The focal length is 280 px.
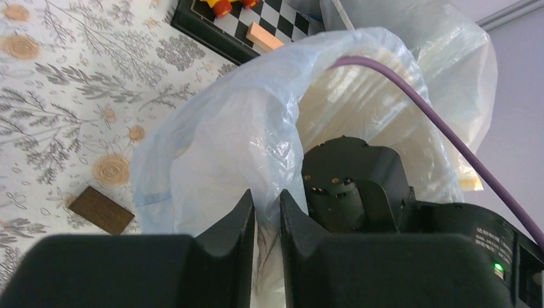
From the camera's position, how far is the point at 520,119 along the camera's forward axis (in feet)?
2.10

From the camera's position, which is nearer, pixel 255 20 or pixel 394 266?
pixel 394 266

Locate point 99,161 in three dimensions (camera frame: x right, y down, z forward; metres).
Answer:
(-0.204, 0.005, 0.321)

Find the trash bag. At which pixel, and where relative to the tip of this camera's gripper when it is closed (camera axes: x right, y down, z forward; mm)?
(219, 142), offset (-26, -26, -4)

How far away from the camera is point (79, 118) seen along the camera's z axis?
316 millimetres

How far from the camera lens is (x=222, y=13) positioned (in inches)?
16.02

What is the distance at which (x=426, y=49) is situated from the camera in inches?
17.10

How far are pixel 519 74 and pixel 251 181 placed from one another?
2.640 feet

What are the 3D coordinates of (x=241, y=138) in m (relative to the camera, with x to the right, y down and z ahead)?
(-0.016, -0.009, 0.137)

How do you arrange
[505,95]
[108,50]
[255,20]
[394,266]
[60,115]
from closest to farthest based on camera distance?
[394,266]
[60,115]
[108,50]
[255,20]
[505,95]

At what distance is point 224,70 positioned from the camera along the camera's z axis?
1.481ft

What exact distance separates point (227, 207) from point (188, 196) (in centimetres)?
2.7

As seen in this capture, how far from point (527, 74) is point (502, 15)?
0.16m

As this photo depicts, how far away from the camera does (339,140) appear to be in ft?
0.69

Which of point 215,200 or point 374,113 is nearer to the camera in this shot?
point 215,200

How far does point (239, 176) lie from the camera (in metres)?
0.14

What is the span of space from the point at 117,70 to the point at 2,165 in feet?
0.52

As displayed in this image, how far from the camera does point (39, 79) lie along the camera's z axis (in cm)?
30.0
